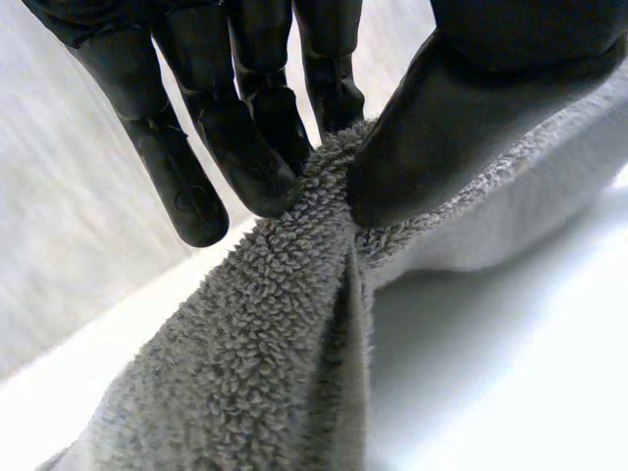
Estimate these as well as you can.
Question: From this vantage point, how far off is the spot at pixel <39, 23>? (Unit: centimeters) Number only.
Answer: 50.4

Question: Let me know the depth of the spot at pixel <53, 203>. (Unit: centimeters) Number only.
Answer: 52.3

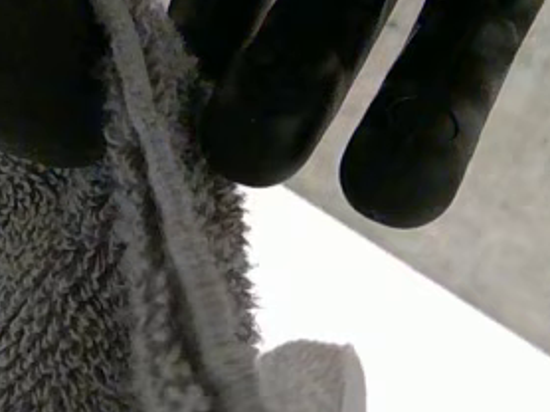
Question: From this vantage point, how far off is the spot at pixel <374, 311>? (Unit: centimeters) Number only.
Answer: 59.5

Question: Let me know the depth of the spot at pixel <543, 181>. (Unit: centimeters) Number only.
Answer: 66.6

